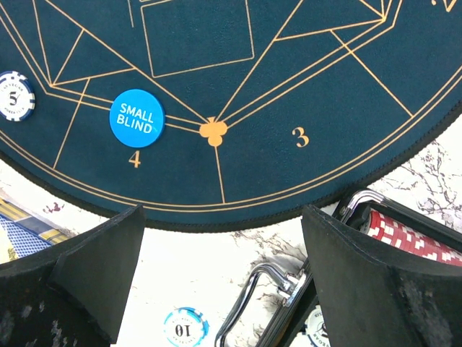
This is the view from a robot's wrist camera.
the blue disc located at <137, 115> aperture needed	5.1 cm
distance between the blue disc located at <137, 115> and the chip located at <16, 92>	12.0 cm
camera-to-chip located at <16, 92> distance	25.9 cm
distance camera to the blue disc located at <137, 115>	24.6 cm
